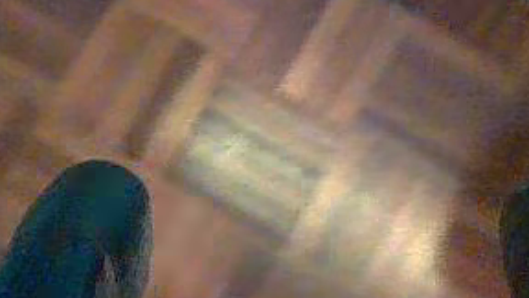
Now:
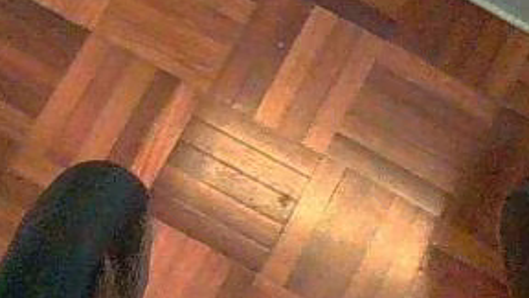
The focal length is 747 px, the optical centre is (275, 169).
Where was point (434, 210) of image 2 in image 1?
[458, 185]
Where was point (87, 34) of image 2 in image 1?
[111, 0]
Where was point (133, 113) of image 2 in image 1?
[157, 81]
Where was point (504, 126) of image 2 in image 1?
out of view
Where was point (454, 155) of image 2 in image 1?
[479, 131]
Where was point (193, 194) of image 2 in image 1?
[218, 164]
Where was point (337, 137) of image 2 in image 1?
[362, 110]
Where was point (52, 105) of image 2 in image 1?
[75, 71]
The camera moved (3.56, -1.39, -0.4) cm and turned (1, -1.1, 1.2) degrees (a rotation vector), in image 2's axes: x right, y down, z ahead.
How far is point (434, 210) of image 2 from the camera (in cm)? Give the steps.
Same point in image 1: (458, 185)
Lens distortion: small
With the camera's turn undone = (458, 185) rotated by (-1, 1.1, -1.2) degrees = (474, 194)
Parallax in x = 474 - 434 = 40 px
Pixels from centre = 474 - 275 = 199 px
Depth = (focal length · move right - pixels from centre · move ahead) / parallax = (747 · 3.56 - 199 · (-0.4)) / 40 = (2659.32 - (-79.6)) / 40 = 2738.92 / 40 = 68.5 cm
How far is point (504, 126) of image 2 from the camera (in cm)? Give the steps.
Same point in image 1: out of view, so can't triangulate
Depth ≈ 68.5 cm
